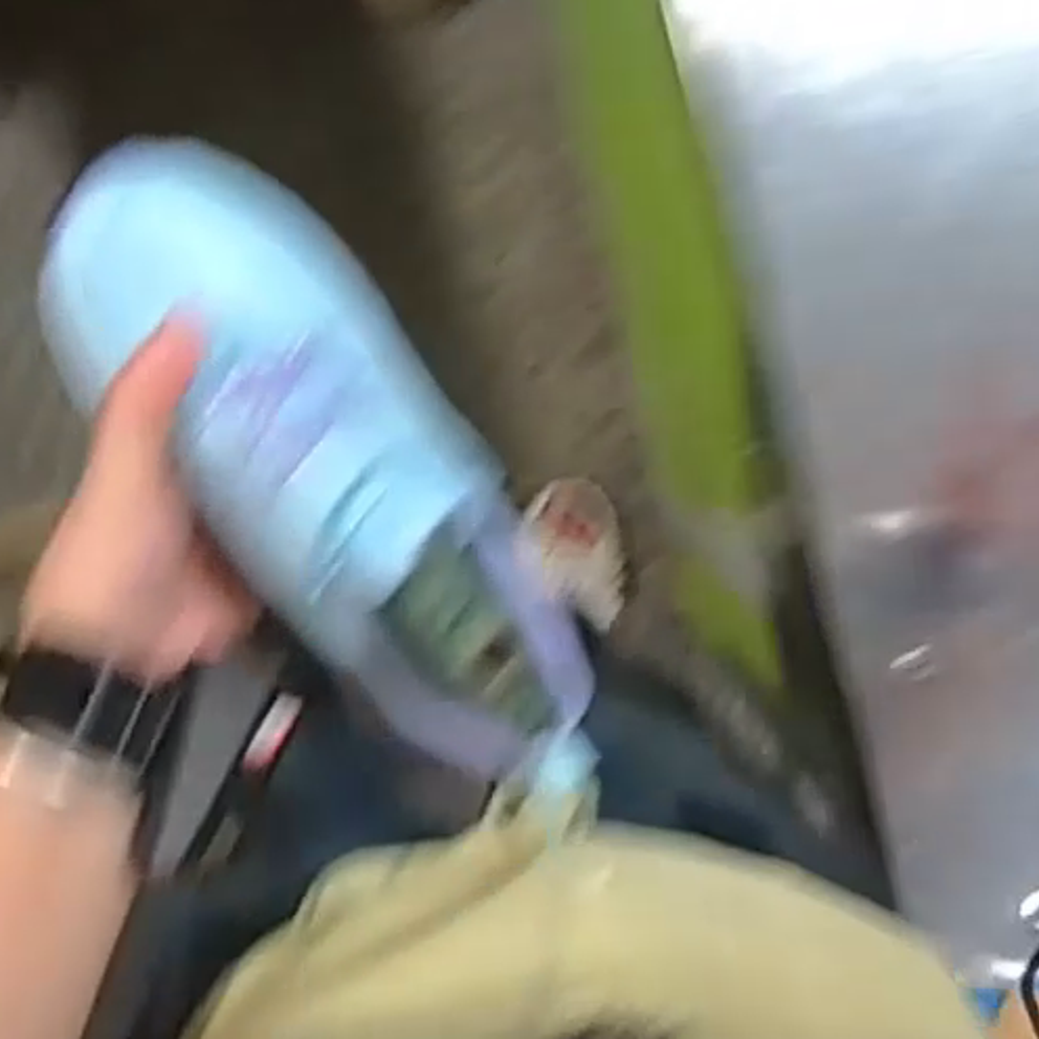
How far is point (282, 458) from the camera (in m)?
0.363
